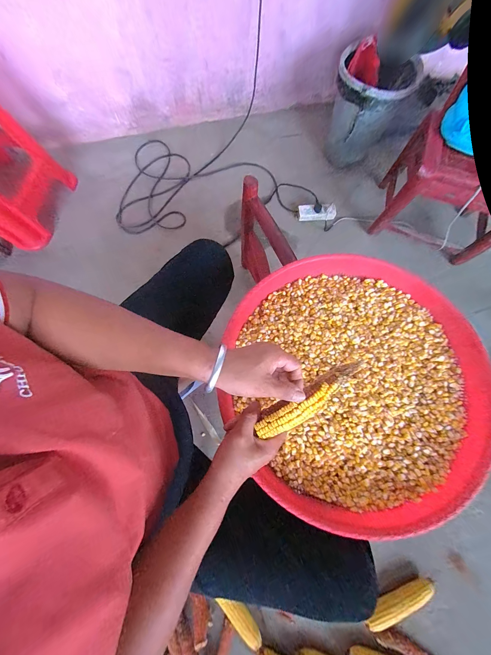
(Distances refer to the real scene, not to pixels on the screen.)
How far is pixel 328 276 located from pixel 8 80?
134.3cm

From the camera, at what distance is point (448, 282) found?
0.954 metres

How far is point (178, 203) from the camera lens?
1.036 metres

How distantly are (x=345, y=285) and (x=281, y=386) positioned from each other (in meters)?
0.318

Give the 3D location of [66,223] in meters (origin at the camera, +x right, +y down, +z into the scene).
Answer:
(-0.726, -0.423, 0.995)

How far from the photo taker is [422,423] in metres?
0.431

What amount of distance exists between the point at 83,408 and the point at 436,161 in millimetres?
1028

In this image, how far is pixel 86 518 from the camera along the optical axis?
18.8 centimetres

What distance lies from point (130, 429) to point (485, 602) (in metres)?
1.180

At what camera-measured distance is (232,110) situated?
112.1 centimetres

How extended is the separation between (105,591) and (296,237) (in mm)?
1058

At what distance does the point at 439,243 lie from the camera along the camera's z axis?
3.020ft

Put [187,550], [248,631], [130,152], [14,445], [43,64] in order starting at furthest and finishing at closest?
[130,152]
[43,64]
[248,631]
[187,550]
[14,445]

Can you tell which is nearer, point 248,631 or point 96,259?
point 248,631

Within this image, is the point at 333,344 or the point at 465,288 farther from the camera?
the point at 465,288

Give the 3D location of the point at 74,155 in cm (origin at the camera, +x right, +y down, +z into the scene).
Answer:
(-75.9, -76.2, 108.8)

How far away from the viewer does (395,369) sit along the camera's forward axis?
0.454m

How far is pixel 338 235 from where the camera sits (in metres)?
1.012

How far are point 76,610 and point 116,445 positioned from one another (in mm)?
106

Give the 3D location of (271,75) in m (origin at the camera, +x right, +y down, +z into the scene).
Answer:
(0.114, -1.106, 1.077)

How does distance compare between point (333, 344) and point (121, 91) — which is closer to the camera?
point (333, 344)

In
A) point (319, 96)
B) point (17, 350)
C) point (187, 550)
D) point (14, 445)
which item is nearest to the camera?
point (14, 445)

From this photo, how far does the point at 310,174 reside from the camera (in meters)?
1.161
